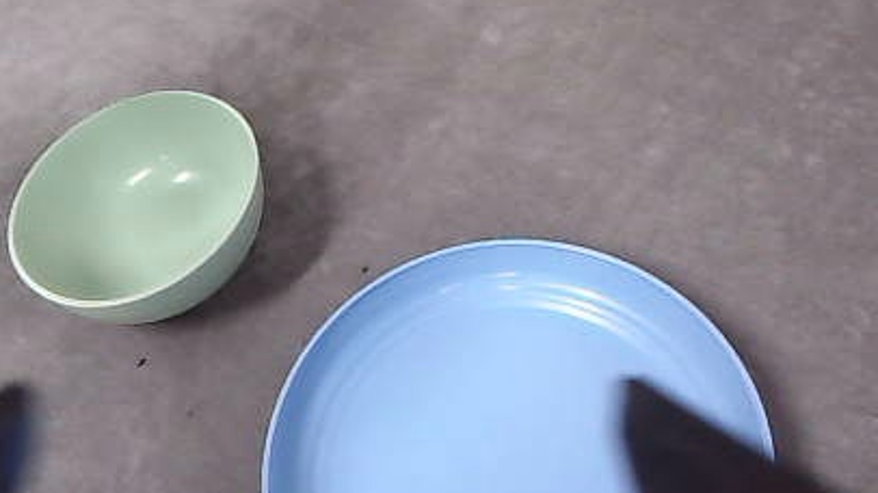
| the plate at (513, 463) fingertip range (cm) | 30.4 |
